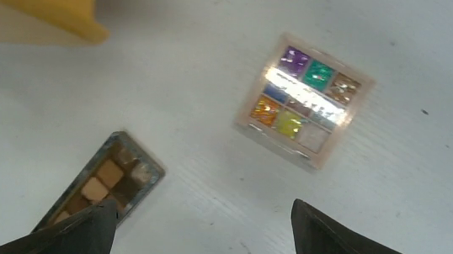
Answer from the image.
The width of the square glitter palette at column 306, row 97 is 7 centimeters.
